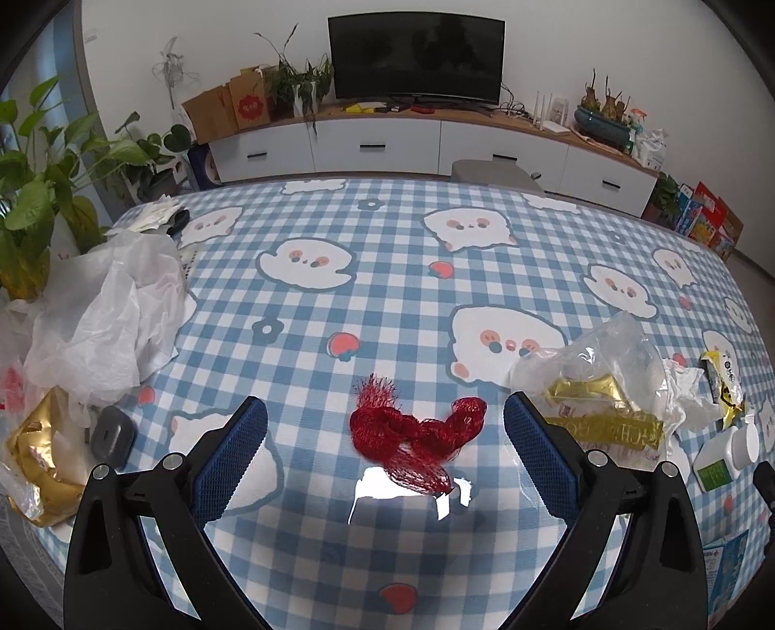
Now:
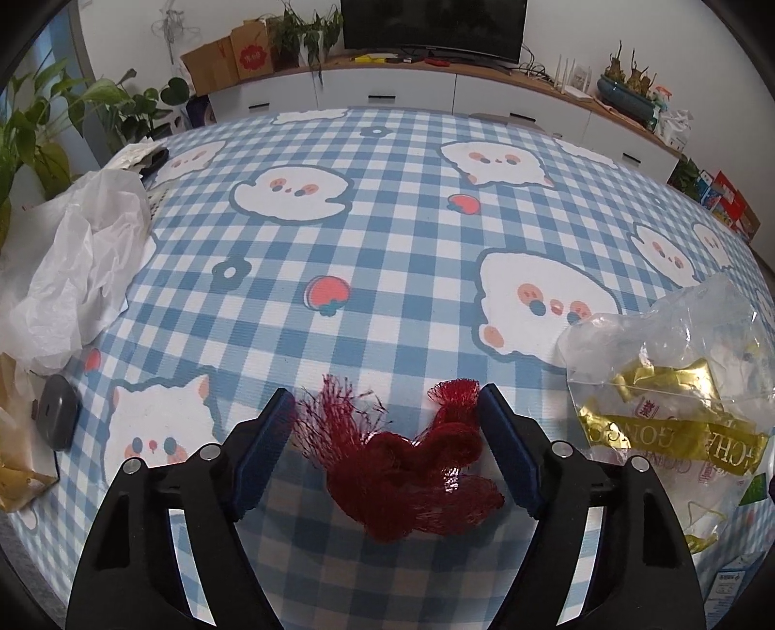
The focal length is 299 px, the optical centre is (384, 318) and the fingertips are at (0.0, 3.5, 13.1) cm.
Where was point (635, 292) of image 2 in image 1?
[582, 326]
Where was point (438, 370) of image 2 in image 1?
[422, 395]
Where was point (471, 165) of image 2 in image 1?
[448, 232]
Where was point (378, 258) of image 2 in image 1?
[378, 318]
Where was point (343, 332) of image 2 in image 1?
[356, 372]
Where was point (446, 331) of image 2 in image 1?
[427, 368]
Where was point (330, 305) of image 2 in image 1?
[346, 354]
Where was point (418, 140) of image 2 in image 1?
[405, 211]
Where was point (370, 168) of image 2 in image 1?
[368, 242]
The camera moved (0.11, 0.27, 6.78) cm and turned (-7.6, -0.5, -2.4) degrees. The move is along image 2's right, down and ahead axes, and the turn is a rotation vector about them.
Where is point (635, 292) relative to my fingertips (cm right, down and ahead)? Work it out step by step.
Same point in image 1: (582, 326)
Lens distortion: too large to triangulate
Depth: about 15.7 cm
Right of the camera: about 17.9 cm
Down from the camera: about -1.8 cm
From the fingertips = (right, down, depth) - fingertips = (17.9, -1.8, 15.7) - (0.0, 3.5, 13.1) = (17.9, -5.3, 2.6) cm
Would closing now pinch that exact spot? no
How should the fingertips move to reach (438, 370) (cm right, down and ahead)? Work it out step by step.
Same point in image 1: (422, 395)
Lens distortion: small
Without the rotation = (422, 395) rotated by (7.6, 0.5, 2.4) degrees = (421, 355)
Shift in x = 421 - 438 = -17 px
Pixels from centre = 421 - 384 = 37 px
Depth = (focal length * move right - pixels from centre * move ahead) / shift = (299 * 0.11 - 37 * 6.78) / (-17) = (32.89 - 250.86) / (-17) = -217.97 / (-17) = 12.8 cm
Right of the camera = (x - centre x) * depth / focal length = (438 - 384) * 12.8 / 299 = 2.3 cm
Down from the camera = (y - centre y) * depth / focal length = (370 - 318) * 12.8 / 299 = 2.2 cm
From the fingertips = (right, down, depth) - fingertips = (2.3, 2.2, 12.8) - (0.0, 3.5, 13.1) = (2.3, -1.3, -0.3) cm
Would closing now pinch that exact spot? maybe
